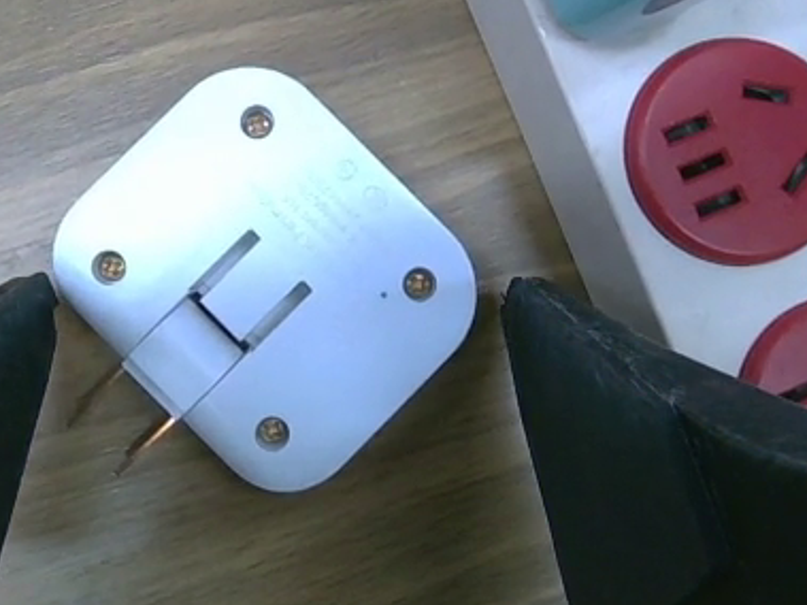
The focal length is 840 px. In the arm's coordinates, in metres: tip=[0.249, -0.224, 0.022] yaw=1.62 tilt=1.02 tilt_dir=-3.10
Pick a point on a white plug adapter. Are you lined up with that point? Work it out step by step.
White plug adapter: at (260, 271)
Spot straight below the gripper: (279, 294)
Offset right in the picture ≈ -0.003 m
Offset up in the picture ≈ 0.004 m
Picture right, in the arm's axes = (cos(yaw), sin(yaw)) = (cos(1.62), sin(1.62)) = (-0.049, 0.999)
Picture up, in the arm's axes = (-sin(yaw), cos(yaw)) = (-0.999, -0.049)
Move = offset right × picture right + offset up × picture up = -0.003 × (-0.049, 0.999) + 0.004 × (-0.999, -0.049) = (-0.004, -0.003) m
Target = tip + move = (0.249, -0.224) + (-0.004, -0.003) = (0.245, -0.227) m
Length of the move = √((-0.004)² + (-0.003)²) = 0.005 m
Lined up (within 0.02 m)? 0.005 < 0.02, so yes
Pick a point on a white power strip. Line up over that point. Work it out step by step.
White power strip: at (569, 86)
Spot straight below the gripper: (279, 294)
Offset right in the picture ≈ 0.048 m
Offset up in the picture ≈ 0.033 m
Picture right, in the arm's axes = (cos(yaw), sin(yaw)) = (cos(1.62), sin(1.62)) = (-0.049, 0.999)
Picture up, in the arm's axes = (-sin(yaw), cos(yaw)) = (-0.999, -0.049)
Move = offset right × picture right + offset up × picture up = 0.048 × (-0.049, 0.999) + 0.033 × (-0.999, -0.049) = (-0.035, 0.046) m
Target = tip + move = (0.249, -0.224) + (-0.035, 0.046) = (0.214, -0.178) m
Length of the move = √((-0.035)² + 0.046²) = 0.058 m
Lined up to begin with (within 0.02 m)? 0.058 ≥ 0.02, so no
